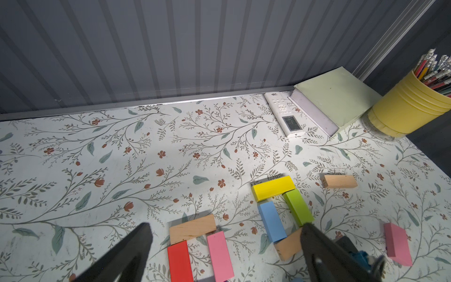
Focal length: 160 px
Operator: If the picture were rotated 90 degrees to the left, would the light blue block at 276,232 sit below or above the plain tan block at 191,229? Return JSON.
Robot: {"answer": "above"}
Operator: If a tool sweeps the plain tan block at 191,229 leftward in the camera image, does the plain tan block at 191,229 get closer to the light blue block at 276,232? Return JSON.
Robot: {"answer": "no"}
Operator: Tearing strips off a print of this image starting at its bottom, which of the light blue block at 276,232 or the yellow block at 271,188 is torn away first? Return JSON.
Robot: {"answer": "the light blue block"}
